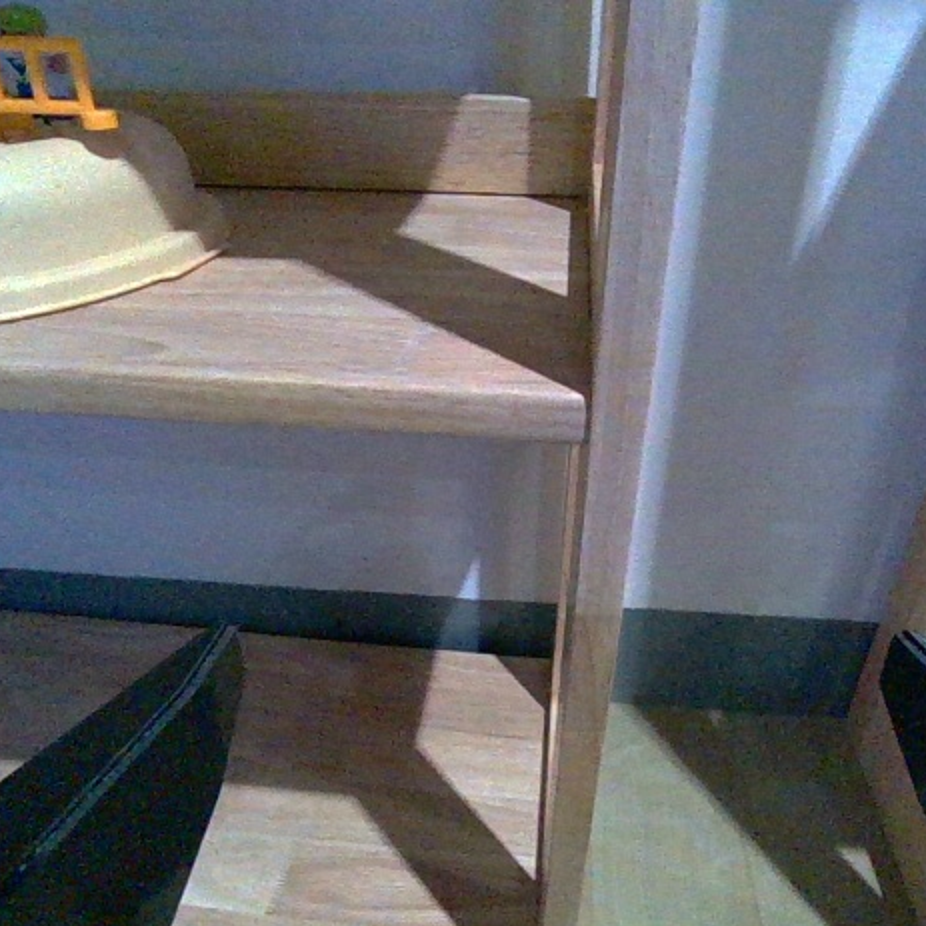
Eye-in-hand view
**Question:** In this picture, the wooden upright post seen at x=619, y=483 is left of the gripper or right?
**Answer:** The answer is right.

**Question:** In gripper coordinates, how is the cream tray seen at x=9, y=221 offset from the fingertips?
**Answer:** Go 17.3 centimetres left, 1.4 centimetres up and 20.5 centimetres forward.

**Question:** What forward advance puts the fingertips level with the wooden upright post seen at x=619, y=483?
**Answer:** Roughly 14.0 centimetres.

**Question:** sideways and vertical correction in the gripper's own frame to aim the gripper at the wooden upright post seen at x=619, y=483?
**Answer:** The sideways and vertical offset from the gripper's axis to the wooden upright post seen at x=619, y=483 is 3.2 centimetres right and 5.3 centimetres down.

